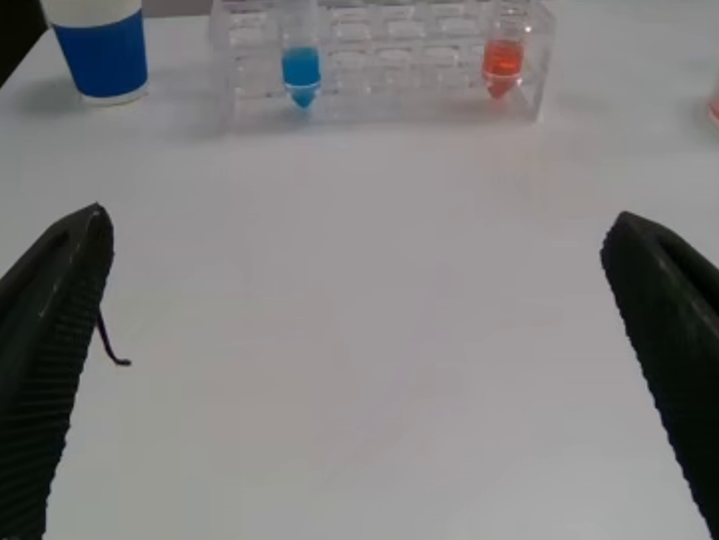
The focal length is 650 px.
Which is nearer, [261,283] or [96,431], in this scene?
[96,431]

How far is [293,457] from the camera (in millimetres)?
277

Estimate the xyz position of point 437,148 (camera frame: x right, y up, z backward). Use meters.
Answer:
(0.053, 0.085, -0.457)

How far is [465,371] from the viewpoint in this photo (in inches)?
12.37

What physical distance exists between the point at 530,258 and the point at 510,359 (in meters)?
0.077

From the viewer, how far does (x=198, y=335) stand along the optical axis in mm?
325

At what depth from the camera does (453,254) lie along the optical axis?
1.230ft

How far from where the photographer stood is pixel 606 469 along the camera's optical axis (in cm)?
27.9

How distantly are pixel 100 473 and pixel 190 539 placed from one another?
0.168 feet

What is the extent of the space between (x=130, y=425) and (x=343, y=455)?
9.8 centimetres

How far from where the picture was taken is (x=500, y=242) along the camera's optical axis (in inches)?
15.09

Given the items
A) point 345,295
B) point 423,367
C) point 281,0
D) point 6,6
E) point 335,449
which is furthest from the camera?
point 6,6

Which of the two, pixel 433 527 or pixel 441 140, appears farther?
pixel 441 140

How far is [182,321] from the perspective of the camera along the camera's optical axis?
0.331 m

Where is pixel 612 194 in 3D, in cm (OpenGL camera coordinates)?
(15.8, 4.8, -42.1)

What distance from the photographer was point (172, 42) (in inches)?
23.29

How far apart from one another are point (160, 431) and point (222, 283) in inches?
3.75

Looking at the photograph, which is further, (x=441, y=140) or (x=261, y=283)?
(x=441, y=140)

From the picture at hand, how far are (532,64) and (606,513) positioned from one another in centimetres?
31.7

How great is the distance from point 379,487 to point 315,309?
4.07 inches

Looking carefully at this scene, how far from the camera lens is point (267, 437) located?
0.284 m

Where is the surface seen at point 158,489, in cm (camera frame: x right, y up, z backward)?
(-8.4, -9.2, -26.4)

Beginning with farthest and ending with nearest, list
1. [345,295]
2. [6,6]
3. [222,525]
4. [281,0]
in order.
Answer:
[6,6] → [281,0] → [345,295] → [222,525]
